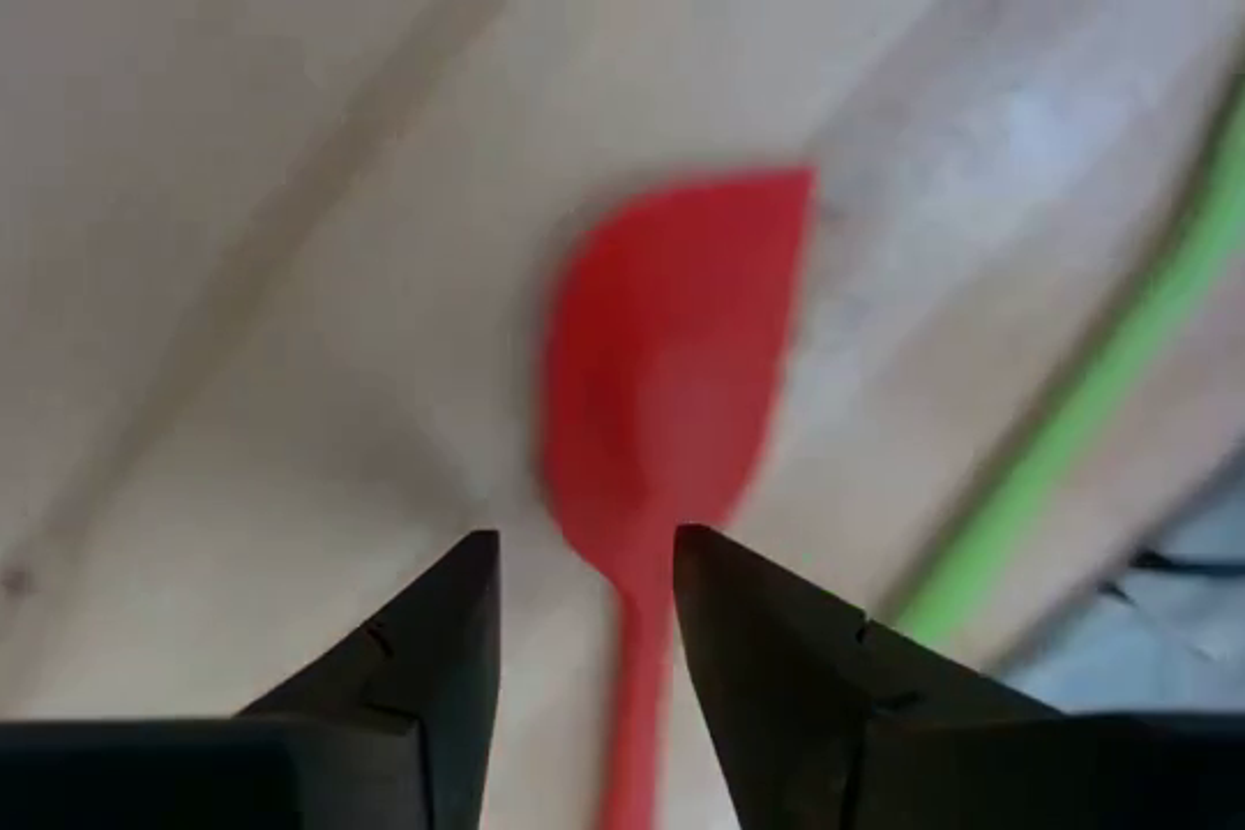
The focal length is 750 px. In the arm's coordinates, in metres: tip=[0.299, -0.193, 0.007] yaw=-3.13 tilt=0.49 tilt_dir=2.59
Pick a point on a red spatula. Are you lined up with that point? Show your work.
Red spatula: at (658, 367)
Going straight down, the gripper lands at: (546, 505)
Offset right in the picture ≈ 0.017 m
Offset up in the picture ≈ 0.021 m
Picture right, in the arm's axes = (cos(yaw), sin(yaw)) = (cos(-3.13), sin(-3.13)) = (-1.000, -0.012)
Picture up, in the arm's axes = (-sin(yaw), cos(yaw)) = (0.012, -1.000)
Move = offset right × picture right + offset up × picture up = 0.017 × (-1.000, -0.012) + 0.021 × (0.012, -1.000) = (-0.017, -0.021) m
Target = tip + move = (0.299, -0.193) + (-0.017, -0.021) = (0.282, -0.214) m
Distance to move = √((-0.017)² + (-0.021)²) = 0.027 m
Lined up (within 0.02 m)? 0.027 ≥ 0.02, so no
